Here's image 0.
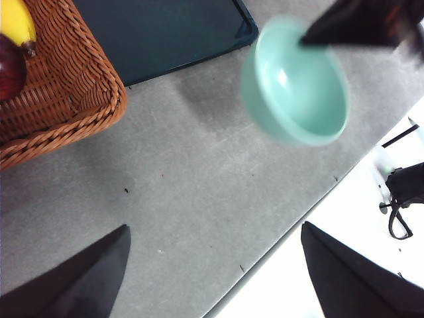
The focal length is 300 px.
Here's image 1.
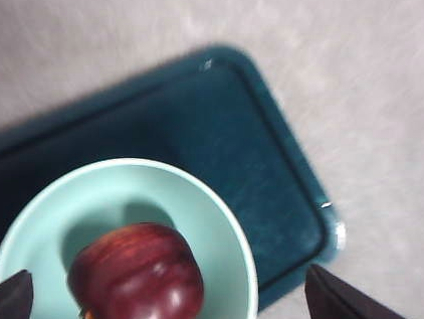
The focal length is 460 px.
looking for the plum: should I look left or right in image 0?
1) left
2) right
1)
